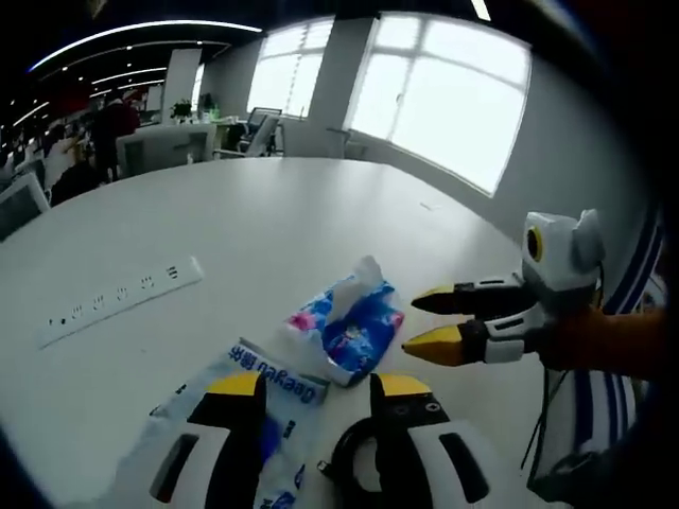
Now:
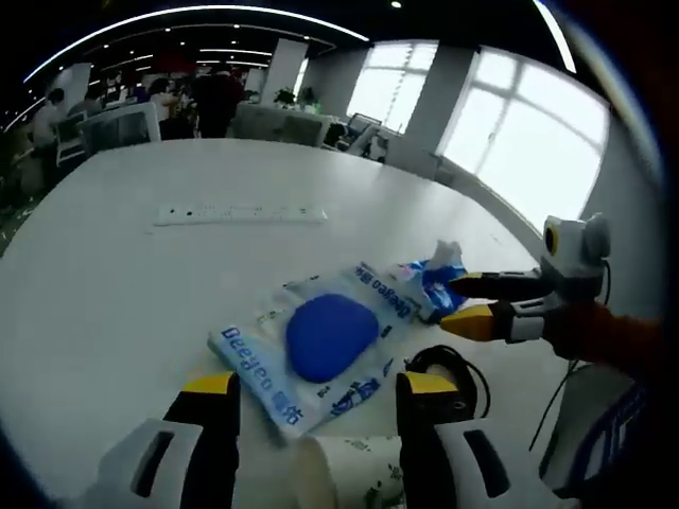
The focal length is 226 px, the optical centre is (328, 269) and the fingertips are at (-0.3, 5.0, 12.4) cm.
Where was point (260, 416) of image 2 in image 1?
out of view
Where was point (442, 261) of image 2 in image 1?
[357, 292]
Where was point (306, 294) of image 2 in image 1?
[176, 416]
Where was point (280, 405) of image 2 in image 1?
out of view
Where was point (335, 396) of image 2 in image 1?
out of view
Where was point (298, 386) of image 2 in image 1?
out of view
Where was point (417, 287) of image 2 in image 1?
[318, 354]
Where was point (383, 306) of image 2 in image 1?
[280, 393]
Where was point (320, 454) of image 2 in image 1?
out of view
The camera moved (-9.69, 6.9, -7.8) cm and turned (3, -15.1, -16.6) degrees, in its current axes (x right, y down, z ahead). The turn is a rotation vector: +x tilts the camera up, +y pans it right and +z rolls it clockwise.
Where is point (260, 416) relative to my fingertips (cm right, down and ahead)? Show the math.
In image 1: out of view, so can't triangulate
Depth ≈ 15.0 cm
Right of the camera ≈ -5.6 cm
Down from the camera ≈ 12.0 cm
Offset = (right, down, depth) − fingertips = (-5.6, 12.0, 15.0) − (-0.3, 5.0, 12.4) = (-5.3, 7.0, 2.6) cm
Is that point where the fingertips would close? no
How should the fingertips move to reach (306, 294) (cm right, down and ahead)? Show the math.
In image 1: (176, 416)
Lens distortion: too large to triangulate
Depth ≈ 23.5 cm
Right of the camera = (x − centre x) × depth / focal length = (306 − 328) × 23.5 / 226 = -2.3 cm
Down from the camera = (y − centre y) × depth / focal length = (294 − 269) × 23.5 / 226 = 2.6 cm
Offset = (right, down, depth) − fingertips = (-2.3, 2.6, 23.5) − (-0.3, 5.0, 12.4) = (-2.0, -2.4, 11.1) cm
Is that point where the fingertips would close? no
